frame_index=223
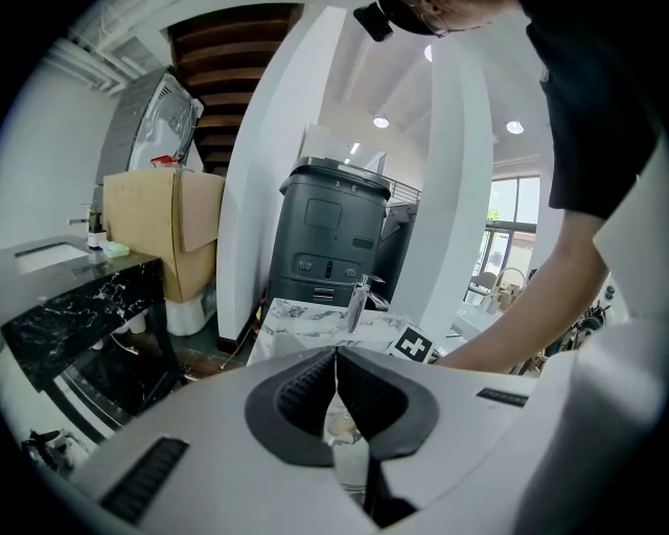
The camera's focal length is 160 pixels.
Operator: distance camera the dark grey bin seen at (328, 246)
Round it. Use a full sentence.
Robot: The range from the camera to the dark grey bin seen at (328, 246) is 73 centimetres.
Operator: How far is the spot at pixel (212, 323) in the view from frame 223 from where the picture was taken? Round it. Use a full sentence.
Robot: The spot at pixel (212, 323) in the view from frame 223 appears at a camera distance of 88 centimetres.
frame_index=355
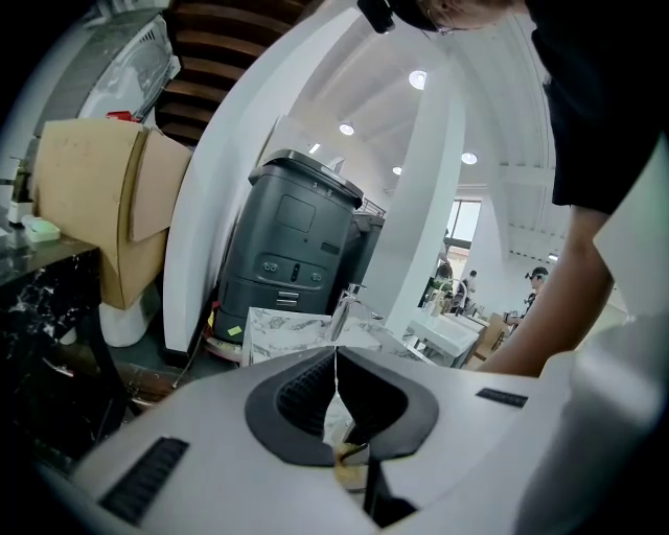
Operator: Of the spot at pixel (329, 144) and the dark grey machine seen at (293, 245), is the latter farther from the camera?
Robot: No
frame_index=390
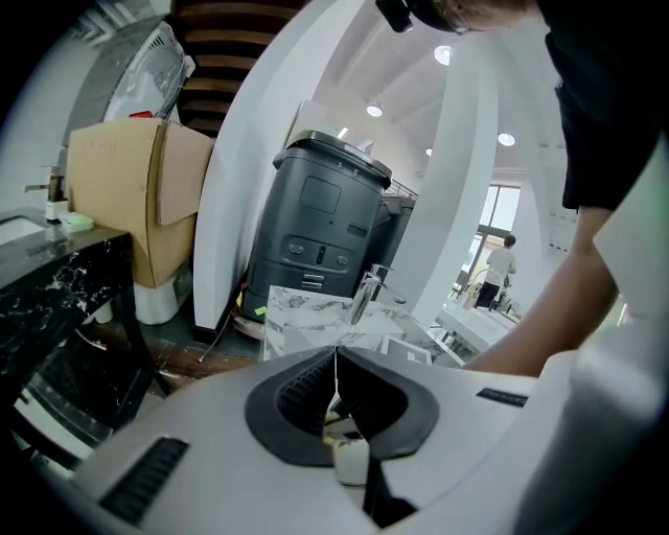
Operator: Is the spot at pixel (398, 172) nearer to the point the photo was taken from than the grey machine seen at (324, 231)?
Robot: No
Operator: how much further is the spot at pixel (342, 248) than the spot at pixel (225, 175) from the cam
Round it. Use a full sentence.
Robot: With the spot at pixel (225, 175) set to zero depth, the spot at pixel (342, 248) sits at 32 centimetres.
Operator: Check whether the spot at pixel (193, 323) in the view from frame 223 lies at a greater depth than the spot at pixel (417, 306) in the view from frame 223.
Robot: Yes
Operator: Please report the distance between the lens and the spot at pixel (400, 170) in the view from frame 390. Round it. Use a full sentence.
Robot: Measured from the camera, the spot at pixel (400, 170) in the view from frame 390 is 459 centimetres away.
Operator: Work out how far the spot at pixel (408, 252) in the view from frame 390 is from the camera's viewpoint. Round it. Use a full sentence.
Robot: The camera's distance to the spot at pixel (408, 252) in the view from frame 390 comes out to 68 centimetres.
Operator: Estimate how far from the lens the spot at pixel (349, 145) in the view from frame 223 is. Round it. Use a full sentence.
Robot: The distance between the lens and the spot at pixel (349, 145) in the view from frame 223 is 418 centimetres.
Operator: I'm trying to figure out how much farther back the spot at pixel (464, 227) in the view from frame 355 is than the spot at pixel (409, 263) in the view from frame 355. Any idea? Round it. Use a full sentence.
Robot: Compared with the spot at pixel (409, 263) in the view from frame 355, the spot at pixel (464, 227) in the view from frame 355 is farther from the lens by 393 centimetres.
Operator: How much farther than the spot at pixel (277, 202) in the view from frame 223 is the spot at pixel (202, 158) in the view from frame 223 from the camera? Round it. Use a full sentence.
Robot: Behind the spot at pixel (277, 202) in the view from frame 223, at a greater camera distance, sits the spot at pixel (202, 158) in the view from frame 223, by 47 centimetres.
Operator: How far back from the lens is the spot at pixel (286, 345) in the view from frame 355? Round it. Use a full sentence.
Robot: The spot at pixel (286, 345) in the view from frame 355 sits 34 centimetres from the camera.
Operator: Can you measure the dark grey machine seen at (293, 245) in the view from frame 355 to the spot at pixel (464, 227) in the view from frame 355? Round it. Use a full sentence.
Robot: The dark grey machine seen at (293, 245) in the view from frame 355 and the spot at pixel (464, 227) in the view from frame 355 are 631 centimetres apart.
